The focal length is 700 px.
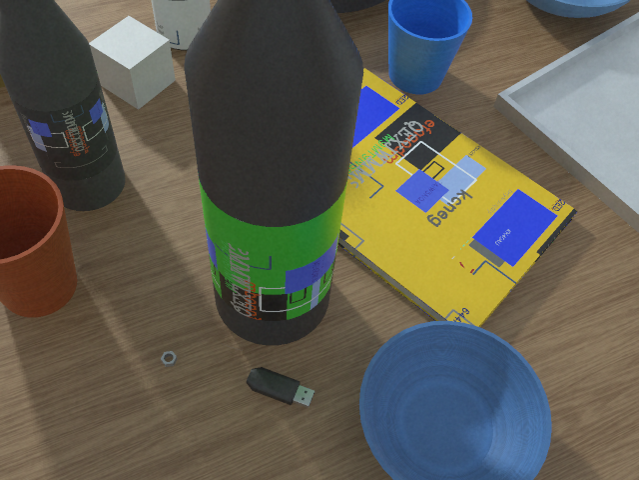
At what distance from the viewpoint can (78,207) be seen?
56.8cm

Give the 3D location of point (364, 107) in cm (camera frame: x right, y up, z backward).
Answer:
(4.1, 12.0, -63.7)

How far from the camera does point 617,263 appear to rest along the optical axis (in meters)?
0.576

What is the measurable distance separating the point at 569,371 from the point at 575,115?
0.870ft

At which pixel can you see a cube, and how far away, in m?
(133, 61), 0.600 m

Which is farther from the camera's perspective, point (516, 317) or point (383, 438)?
point (516, 317)

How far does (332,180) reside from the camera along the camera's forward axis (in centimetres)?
37.6

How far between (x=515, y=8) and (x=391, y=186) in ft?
0.978

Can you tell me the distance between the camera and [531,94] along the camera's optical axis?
2.210 feet

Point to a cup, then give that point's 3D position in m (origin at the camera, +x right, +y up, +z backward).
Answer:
[9, 228], at (-0.223, 0.008, -0.513)

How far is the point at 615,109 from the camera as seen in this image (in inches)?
26.37

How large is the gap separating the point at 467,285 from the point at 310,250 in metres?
0.173

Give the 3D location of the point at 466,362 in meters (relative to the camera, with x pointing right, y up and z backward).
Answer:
(0.106, -0.088, -0.503)

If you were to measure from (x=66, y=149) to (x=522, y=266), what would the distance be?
1.168 ft

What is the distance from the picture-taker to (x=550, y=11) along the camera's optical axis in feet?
2.352

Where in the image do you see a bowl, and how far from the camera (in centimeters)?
[454, 406], 49.5 centimeters

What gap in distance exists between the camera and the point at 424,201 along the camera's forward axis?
583 millimetres

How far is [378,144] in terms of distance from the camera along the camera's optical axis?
24.17 inches
